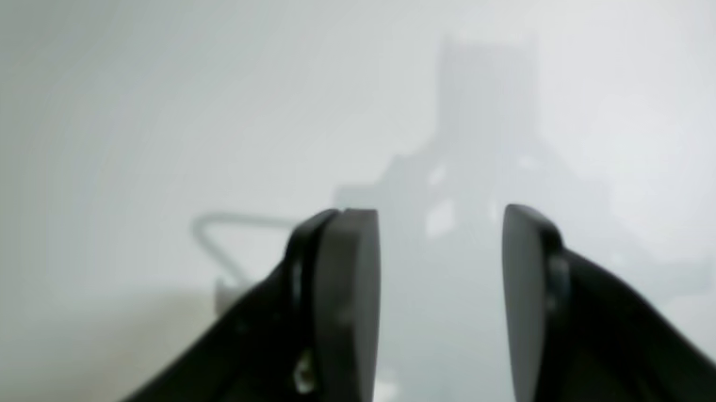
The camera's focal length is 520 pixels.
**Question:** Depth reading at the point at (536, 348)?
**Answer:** 0.082 m

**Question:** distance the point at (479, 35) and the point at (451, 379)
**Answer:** 0.132 m

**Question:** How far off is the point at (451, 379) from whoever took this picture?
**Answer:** 0.187 m

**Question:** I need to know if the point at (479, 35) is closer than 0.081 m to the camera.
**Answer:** No

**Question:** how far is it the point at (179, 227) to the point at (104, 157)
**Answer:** 0.034 m

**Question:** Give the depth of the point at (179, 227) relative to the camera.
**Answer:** 0.193 m

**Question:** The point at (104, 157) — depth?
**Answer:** 0.196 m

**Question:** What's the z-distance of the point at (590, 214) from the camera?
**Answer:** 0.190 m

